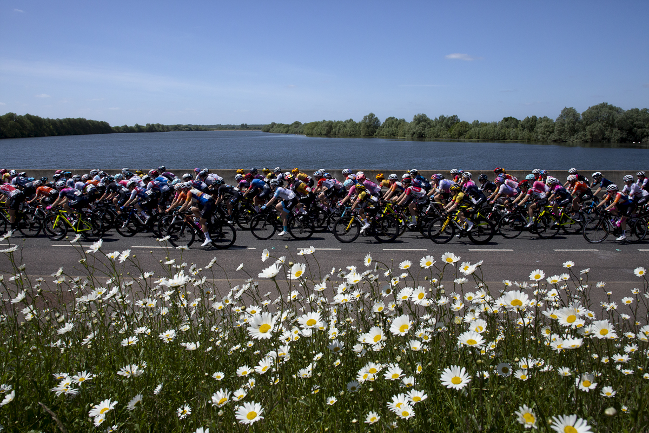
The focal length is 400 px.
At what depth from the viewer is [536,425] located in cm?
156

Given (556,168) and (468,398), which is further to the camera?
(556,168)

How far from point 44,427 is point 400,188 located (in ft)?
40.3

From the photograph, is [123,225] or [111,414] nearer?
[111,414]

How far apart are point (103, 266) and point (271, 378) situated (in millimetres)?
8057

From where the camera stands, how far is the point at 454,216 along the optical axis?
11547 millimetres

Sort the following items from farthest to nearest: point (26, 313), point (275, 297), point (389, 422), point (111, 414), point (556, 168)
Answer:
point (556, 168), point (275, 297), point (26, 313), point (111, 414), point (389, 422)

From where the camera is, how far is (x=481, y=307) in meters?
3.08

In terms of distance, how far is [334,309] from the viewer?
3.59m

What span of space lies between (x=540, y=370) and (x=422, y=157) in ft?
214

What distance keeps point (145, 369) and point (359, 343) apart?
1466 mm

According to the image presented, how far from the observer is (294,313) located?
2.90 metres

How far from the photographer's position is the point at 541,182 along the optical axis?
501 inches

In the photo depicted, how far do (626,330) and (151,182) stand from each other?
1320cm

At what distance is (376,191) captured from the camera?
13070 millimetres

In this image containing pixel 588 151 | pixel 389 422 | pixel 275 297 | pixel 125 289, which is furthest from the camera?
pixel 588 151

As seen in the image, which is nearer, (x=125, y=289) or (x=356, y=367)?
(x=356, y=367)

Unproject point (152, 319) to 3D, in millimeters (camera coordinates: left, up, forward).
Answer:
(1526, -916, 3570)

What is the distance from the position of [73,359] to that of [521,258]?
30.9 ft

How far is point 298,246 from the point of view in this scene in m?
11.4

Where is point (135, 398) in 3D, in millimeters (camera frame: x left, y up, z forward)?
(968, -932, 2059)

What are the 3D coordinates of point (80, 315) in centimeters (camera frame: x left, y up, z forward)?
(244, -99, 401)

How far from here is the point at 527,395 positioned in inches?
83.4
